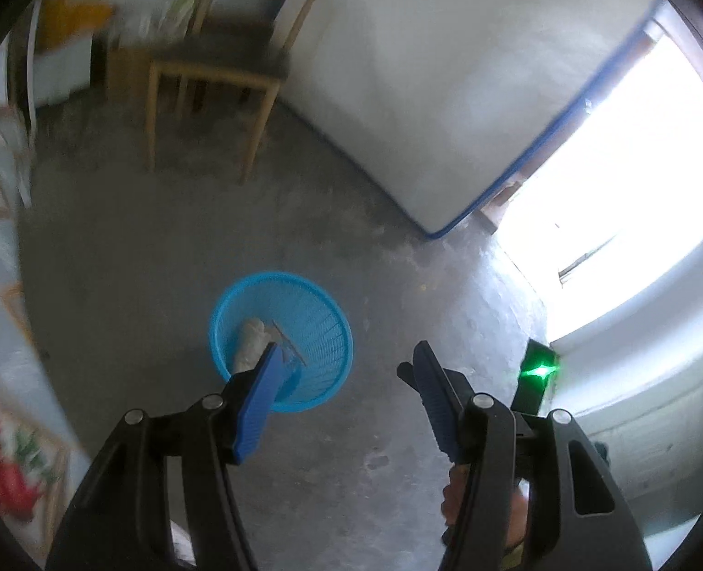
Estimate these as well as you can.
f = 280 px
From where the picture was taken, the spot at pixel (x=548, y=169) is about 69.8 in away.
From the viewpoint of this photo, the spot at pixel (x=249, y=424) is 3.2 in away.
In the real scene, the spot at pixel (x=429, y=286) and the spot at pixel (x=207, y=429) are separated by 39.9 in, point to point.
